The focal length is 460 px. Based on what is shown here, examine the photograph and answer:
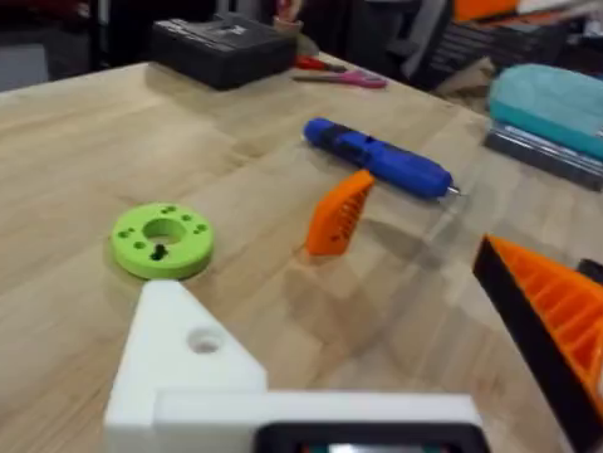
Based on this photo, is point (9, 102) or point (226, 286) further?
point (9, 102)

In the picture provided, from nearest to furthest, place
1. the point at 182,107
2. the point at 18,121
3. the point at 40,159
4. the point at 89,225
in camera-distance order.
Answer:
the point at 89,225 → the point at 40,159 → the point at 18,121 → the point at 182,107

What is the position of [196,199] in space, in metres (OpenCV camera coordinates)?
(-0.112, -0.029, 0.479)

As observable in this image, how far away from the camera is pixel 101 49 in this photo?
2.760 m

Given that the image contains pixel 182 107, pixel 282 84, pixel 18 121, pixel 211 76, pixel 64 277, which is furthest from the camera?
pixel 282 84

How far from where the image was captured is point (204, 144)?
1.905 ft

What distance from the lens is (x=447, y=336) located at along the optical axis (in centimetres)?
40.8

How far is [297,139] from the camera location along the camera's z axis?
652mm

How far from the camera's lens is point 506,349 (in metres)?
0.413

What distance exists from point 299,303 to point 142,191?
20.8 cm

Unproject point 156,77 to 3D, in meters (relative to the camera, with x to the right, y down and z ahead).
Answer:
(-0.231, -0.237, 0.714)

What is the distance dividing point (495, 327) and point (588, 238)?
0.875 ft

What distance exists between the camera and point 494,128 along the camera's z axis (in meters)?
0.783

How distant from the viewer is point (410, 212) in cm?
56.3

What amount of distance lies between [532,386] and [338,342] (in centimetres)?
16.1

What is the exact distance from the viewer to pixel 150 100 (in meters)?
0.647

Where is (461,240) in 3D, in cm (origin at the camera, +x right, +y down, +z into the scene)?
(18.1, 1.7, 53.7)

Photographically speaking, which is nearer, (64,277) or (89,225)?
(64,277)

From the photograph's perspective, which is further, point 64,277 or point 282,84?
point 282,84

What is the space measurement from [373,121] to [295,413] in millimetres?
695

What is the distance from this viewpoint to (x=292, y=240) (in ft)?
1.517

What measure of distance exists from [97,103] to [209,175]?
213 millimetres

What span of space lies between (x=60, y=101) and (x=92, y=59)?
2.538 metres
